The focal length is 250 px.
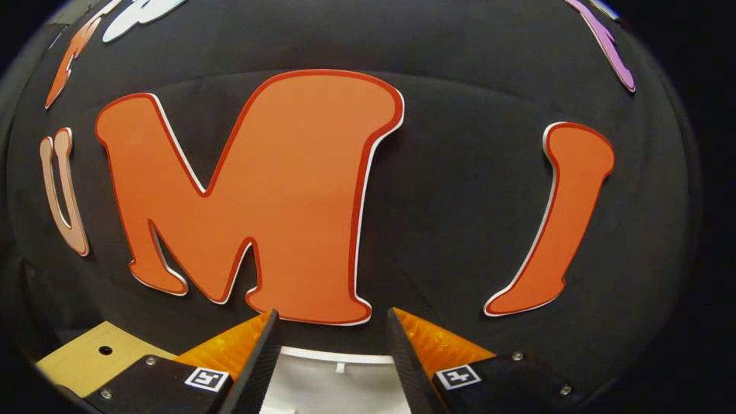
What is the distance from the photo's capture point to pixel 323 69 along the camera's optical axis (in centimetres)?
16.9

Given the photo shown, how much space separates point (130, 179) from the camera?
0.574 feet

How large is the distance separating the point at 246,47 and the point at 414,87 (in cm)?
15.1

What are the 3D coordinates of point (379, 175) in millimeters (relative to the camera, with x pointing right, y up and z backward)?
(10, 29, -202)

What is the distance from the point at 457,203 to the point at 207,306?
1.070ft

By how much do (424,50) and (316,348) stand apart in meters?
0.410

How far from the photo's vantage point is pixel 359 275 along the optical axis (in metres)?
0.236

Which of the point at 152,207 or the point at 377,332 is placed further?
the point at 377,332

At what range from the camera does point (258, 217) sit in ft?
0.660

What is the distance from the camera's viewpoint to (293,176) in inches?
7.55

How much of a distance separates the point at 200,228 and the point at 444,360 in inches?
9.30

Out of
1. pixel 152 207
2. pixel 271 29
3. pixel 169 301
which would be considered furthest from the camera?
pixel 169 301

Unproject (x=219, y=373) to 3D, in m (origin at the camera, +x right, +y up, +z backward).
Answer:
(-0.051, -0.071, -0.059)

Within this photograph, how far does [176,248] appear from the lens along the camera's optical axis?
0.209m

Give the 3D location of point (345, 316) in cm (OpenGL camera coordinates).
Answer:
(-2.1, -13.8, -25.0)

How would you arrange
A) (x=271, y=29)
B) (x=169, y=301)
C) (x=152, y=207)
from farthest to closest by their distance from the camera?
(x=169, y=301), (x=152, y=207), (x=271, y=29)

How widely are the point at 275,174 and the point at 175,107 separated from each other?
0.131 metres

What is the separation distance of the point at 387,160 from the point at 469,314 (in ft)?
0.805

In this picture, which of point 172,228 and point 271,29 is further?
point 172,228

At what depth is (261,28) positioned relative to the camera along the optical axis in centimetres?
14.9

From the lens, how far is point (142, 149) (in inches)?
6.53

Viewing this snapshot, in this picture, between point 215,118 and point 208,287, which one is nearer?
point 215,118

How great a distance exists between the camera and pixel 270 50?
6.24 inches
